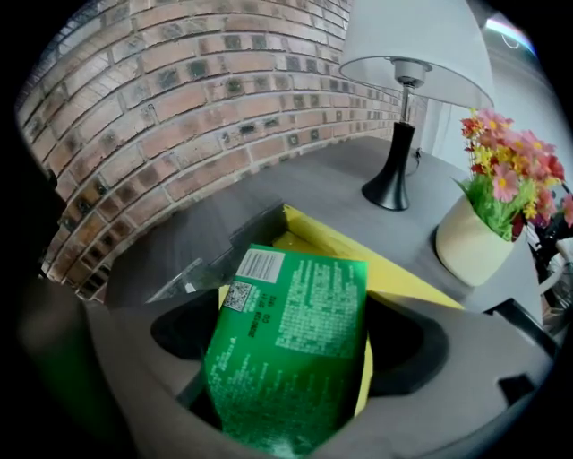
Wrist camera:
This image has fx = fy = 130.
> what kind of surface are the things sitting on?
they're on a plain gray tabletop.
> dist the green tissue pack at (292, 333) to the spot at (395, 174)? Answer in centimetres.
Around 26.4 cm.
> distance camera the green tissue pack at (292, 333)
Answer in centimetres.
Around 6.0 cm.
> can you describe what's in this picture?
a gripper is holding a green box with printed text above a gray table, with a yellow container, a lamp and a pot of flowers nearby and a brick-patterned wall behind.
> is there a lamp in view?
yes, there is one
